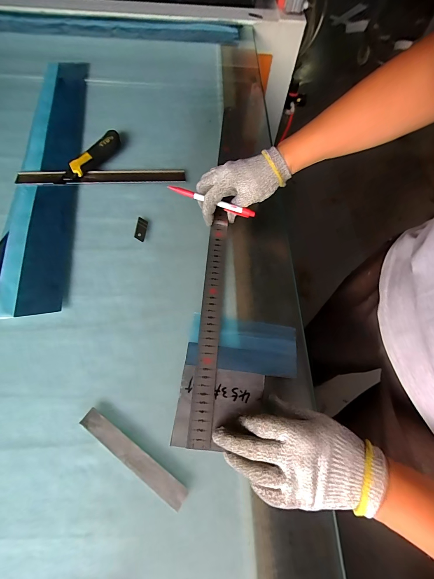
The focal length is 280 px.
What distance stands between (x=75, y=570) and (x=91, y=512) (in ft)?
0.146

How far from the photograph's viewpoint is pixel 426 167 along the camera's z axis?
150.4 centimetres

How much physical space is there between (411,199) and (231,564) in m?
1.861

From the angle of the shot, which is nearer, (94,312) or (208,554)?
(208,554)

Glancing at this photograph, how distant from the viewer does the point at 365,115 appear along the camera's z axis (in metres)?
0.350

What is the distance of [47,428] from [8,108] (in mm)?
686

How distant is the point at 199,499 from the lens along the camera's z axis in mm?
299

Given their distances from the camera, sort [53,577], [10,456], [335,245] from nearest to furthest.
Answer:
[53,577] → [10,456] → [335,245]

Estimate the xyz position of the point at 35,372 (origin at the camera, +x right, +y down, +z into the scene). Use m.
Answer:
(-0.234, 0.107, 0.355)

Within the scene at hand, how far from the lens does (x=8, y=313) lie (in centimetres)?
37.8

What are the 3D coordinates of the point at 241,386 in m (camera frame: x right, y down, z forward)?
(0.031, 0.122, 0.349)

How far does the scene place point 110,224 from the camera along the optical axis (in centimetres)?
47.0

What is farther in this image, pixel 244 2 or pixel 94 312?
pixel 244 2

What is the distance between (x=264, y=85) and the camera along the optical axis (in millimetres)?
940

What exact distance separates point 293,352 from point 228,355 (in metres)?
0.087

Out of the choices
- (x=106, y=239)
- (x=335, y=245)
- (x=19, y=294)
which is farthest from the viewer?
(x=335, y=245)

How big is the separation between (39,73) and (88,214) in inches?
34.04

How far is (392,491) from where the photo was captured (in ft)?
0.852

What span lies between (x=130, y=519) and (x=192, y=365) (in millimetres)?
168

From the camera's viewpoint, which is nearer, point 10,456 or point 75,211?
point 10,456

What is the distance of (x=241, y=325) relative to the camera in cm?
38.6

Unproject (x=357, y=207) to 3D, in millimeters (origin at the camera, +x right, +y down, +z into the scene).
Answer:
(775, -454, 1527)

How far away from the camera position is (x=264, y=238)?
1.487 metres
